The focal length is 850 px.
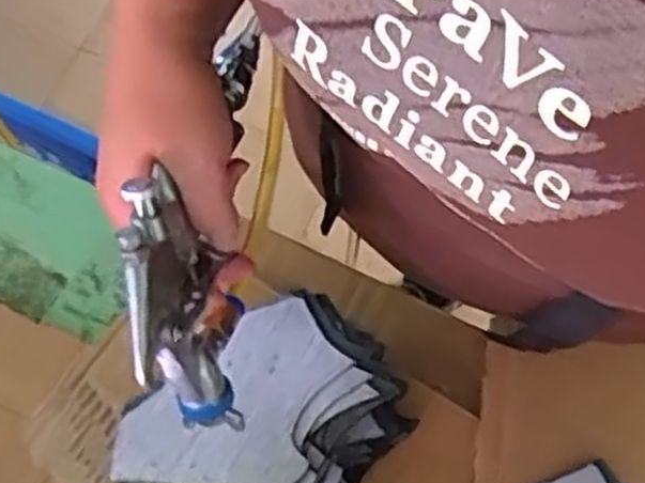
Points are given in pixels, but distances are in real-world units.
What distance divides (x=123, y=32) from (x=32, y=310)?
0.291 meters

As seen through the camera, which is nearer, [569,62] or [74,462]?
[569,62]

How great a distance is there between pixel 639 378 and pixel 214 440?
287 mm

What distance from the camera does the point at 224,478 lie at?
1.538 ft

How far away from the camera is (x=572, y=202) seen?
26.3 cm

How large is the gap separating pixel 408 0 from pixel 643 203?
97 mm

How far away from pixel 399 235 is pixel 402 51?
24.0 cm

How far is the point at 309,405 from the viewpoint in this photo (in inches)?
19.00

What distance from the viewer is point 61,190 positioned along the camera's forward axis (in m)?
0.668

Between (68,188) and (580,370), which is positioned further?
(68,188)

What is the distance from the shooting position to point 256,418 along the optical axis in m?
0.475

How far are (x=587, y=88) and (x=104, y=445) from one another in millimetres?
445

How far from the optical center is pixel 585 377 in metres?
0.559

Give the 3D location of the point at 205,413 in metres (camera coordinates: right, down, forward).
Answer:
(-0.056, 0.086, 0.438)

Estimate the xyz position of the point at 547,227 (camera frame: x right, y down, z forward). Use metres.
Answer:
(0.075, -0.005, 0.277)

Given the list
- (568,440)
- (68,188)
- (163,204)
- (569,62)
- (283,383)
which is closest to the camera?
(569,62)

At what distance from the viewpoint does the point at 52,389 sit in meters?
0.605

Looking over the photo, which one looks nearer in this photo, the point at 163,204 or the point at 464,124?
the point at 464,124

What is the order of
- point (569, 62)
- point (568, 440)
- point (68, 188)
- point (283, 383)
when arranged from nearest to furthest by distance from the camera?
1. point (569, 62)
2. point (283, 383)
3. point (568, 440)
4. point (68, 188)

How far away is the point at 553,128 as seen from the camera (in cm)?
25.2

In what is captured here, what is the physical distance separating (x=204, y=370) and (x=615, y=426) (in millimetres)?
283

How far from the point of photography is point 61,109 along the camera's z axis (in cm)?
152.4

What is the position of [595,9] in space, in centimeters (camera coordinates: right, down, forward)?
(7.5, -6.4, 22.6)
